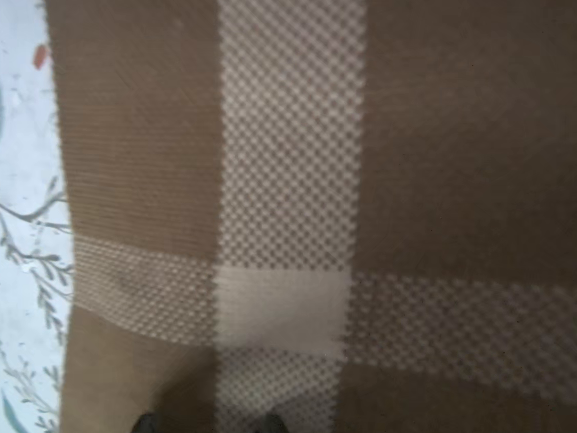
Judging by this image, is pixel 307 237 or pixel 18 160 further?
pixel 18 160

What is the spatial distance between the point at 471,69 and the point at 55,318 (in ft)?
0.492

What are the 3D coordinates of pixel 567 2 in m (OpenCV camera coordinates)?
(0.047, -0.035, 0.076)

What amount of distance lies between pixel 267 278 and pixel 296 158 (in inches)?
1.17

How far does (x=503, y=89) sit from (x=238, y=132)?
0.174 ft

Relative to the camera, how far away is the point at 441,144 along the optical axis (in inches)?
3.21

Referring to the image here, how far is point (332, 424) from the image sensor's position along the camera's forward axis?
0.093 m

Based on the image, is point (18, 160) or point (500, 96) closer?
point (500, 96)

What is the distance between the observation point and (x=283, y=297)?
92 mm

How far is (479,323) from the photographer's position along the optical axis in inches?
3.40

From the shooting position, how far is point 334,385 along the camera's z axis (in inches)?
3.68

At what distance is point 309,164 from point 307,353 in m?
0.047

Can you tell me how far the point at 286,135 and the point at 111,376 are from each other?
0.095 metres

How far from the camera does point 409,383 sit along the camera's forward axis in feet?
0.296

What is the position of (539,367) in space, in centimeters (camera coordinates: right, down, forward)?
(5.1, 3.0, 8.5)

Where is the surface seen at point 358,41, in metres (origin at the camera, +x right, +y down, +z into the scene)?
(0.014, -0.034, 0.080)

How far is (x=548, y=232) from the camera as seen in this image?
82mm

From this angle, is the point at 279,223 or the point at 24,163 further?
the point at 24,163

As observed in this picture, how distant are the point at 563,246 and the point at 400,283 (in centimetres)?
2.9

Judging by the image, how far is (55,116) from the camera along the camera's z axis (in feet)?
0.349

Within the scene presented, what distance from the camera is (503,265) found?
8.4cm
